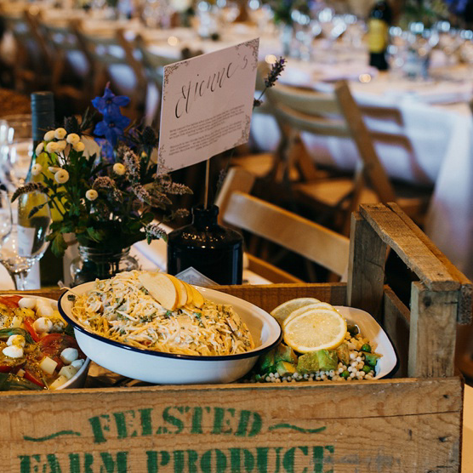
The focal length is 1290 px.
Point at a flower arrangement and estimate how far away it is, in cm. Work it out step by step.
Pixel: (102, 179)
Opposite edges: (82, 118), (124, 247)
Span in pixels = sqrt((124 - 82)**2 + (247 - 118)**2) = 136 px
Physical span ~ 17.8 cm
Distance = focal length * physical span / span in pixels = 1290 * 17.8 / 136 = 168.8 cm
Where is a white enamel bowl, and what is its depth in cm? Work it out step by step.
Pixel: (169, 361)
Opposite edges: (79, 346), (271, 346)
Span in pixels = 271 - 79 = 192 px
Physical span ~ 20.9 cm
Distance = focal length * physical span / span in pixels = 1290 * 20.9 / 192 = 140.4 cm
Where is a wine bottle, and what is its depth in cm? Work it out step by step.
Pixel: (38, 135)
Opposite edges: (40, 93), (50, 285)
Span in pixels = sqrt((50 - 40)**2 + (285 - 93)**2) = 192 px
Physical span ~ 28.9 cm
Distance = focal length * physical span / span in pixels = 1290 * 28.9 / 192 = 194.2 cm
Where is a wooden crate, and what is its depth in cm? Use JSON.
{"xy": [179, 418], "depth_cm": 138.1}
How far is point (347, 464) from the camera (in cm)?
139.9
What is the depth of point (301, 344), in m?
1.475
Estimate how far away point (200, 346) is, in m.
1.403
